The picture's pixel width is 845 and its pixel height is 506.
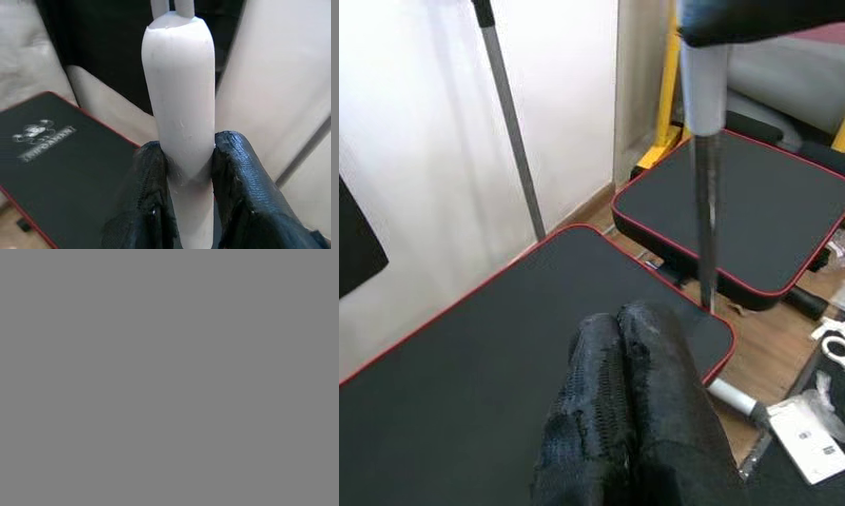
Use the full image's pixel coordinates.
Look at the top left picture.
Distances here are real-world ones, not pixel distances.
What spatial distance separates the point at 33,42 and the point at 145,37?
3.042 feet

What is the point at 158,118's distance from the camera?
0.076 m

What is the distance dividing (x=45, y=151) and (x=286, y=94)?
0.660 m

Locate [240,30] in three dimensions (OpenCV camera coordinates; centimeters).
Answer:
(19.0, -23.2, 52.6)

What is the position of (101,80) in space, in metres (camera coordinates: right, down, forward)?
(-0.269, -0.173, 0.867)

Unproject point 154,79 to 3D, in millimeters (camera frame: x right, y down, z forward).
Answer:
(-4, -14, 69)

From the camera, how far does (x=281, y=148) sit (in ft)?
2.215

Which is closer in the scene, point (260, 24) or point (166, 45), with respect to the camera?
point (166, 45)

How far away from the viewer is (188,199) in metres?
0.094

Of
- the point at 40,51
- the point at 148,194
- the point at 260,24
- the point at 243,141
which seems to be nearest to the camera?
the point at 148,194

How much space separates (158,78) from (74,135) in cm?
57.6

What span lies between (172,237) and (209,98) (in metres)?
0.047

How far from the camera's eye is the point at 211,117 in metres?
0.076

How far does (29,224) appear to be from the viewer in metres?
0.419

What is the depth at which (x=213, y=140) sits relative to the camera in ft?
0.265

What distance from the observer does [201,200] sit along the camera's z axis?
98mm

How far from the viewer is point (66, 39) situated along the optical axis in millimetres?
841

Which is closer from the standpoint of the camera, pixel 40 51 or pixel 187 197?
pixel 187 197

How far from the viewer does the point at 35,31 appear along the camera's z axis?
800 millimetres

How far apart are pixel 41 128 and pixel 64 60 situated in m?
0.417

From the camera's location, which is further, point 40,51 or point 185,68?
point 40,51

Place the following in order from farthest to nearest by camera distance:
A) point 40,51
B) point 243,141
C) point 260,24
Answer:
point 40,51 > point 260,24 > point 243,141

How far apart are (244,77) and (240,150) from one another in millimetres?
577
